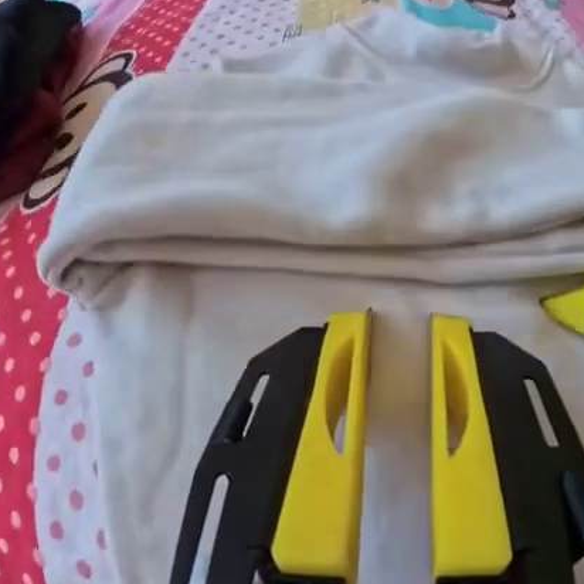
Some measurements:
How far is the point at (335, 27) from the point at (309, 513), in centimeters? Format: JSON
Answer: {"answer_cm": 36.7}
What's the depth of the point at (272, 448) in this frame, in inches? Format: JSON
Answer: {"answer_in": 3.2}
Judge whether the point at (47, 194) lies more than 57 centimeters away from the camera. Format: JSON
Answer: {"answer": false}
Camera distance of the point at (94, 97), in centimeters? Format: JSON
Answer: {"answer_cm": 37.4}
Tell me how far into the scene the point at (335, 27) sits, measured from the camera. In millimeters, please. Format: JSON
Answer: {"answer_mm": 312}
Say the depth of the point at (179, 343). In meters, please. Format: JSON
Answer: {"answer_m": 0.194}
